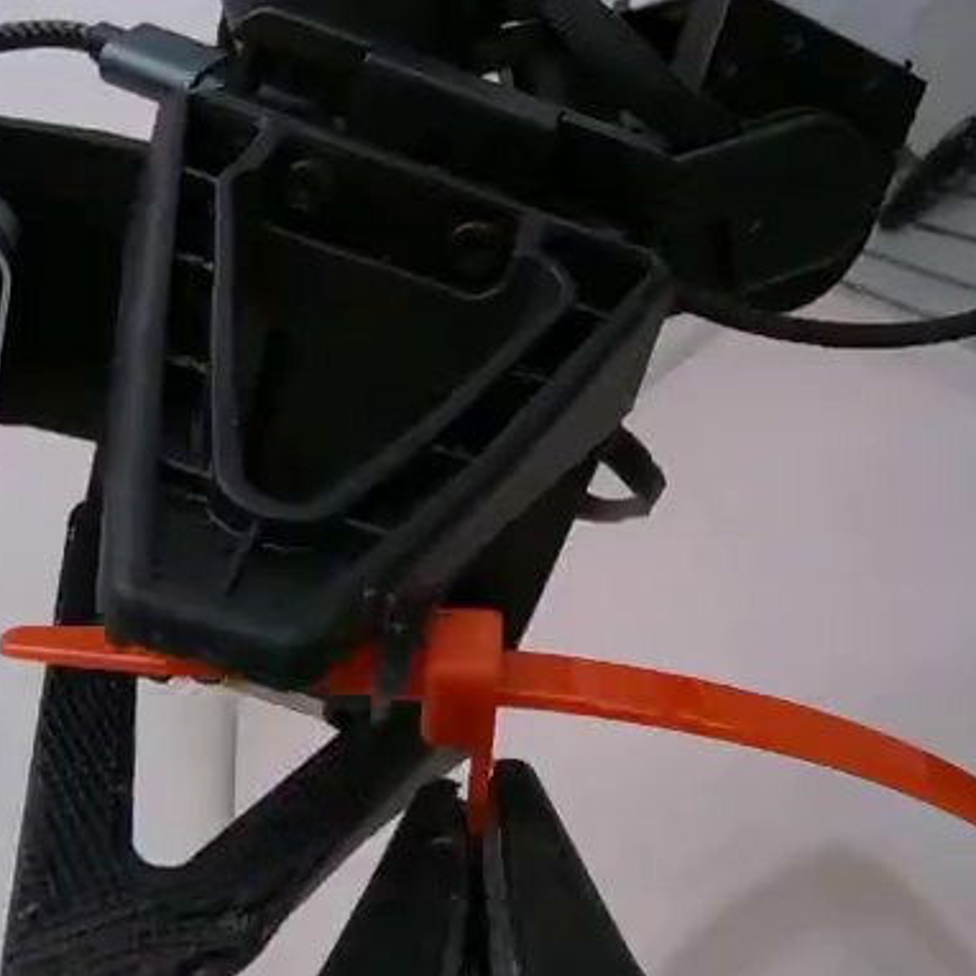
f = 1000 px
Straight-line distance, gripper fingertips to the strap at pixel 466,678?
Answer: 0.8 in, roughly.
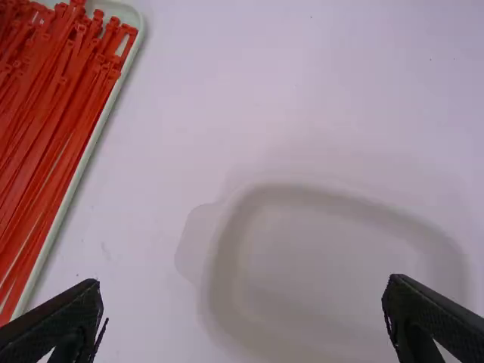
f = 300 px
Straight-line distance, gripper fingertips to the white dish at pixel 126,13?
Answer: 13.8 in, roughly.
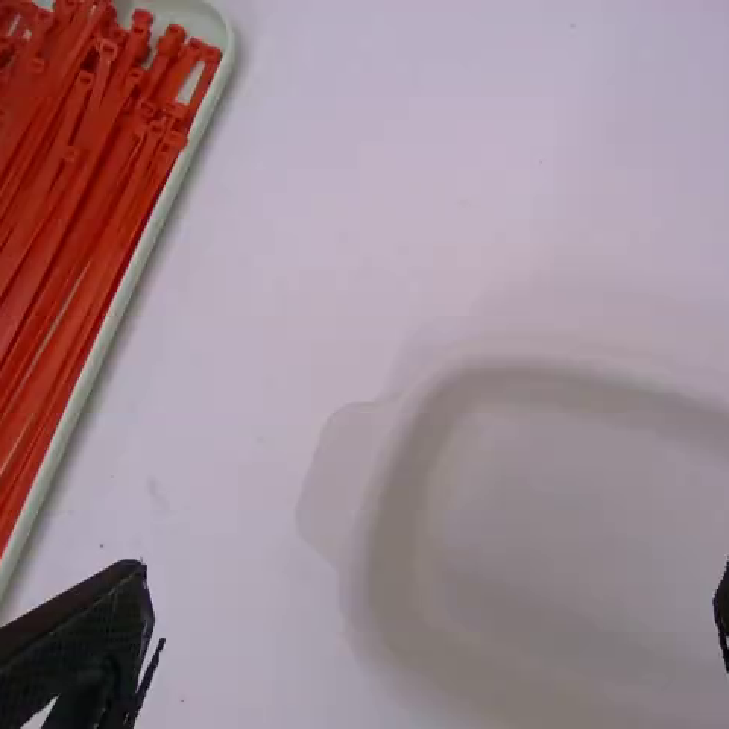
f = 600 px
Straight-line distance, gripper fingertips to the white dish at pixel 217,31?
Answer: 13.3 in, roughly.
